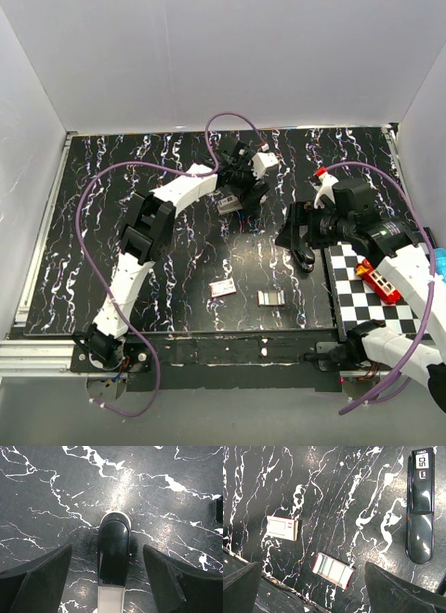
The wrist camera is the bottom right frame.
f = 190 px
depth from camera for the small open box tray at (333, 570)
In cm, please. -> 34.3 cm
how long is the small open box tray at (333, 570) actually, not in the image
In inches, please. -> 2.7 in
